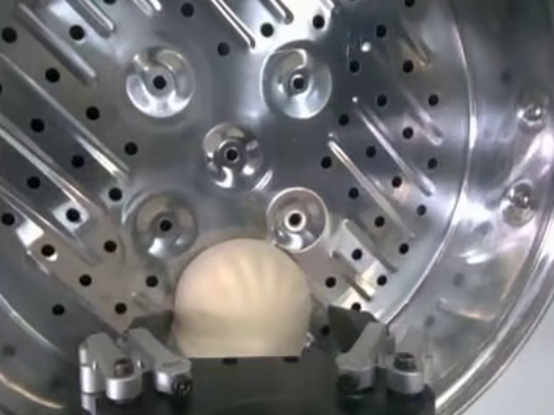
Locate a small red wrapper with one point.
small red wrapper not found
